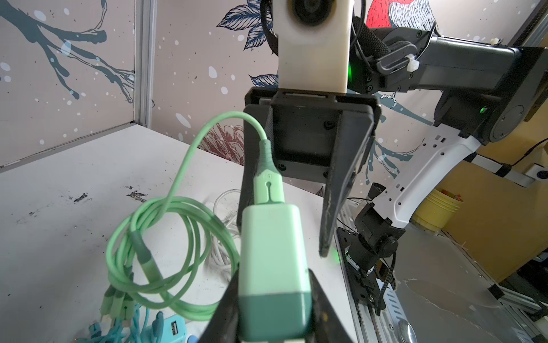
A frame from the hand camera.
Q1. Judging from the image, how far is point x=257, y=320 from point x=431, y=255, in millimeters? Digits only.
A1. 785

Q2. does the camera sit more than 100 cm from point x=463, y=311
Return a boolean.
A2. False

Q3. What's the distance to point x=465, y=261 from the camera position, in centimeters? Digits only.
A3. 65.3

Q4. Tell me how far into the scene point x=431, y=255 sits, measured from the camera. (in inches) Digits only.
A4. 24.3

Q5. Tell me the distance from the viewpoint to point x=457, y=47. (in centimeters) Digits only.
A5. 23.1

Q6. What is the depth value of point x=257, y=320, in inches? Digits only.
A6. 2.5

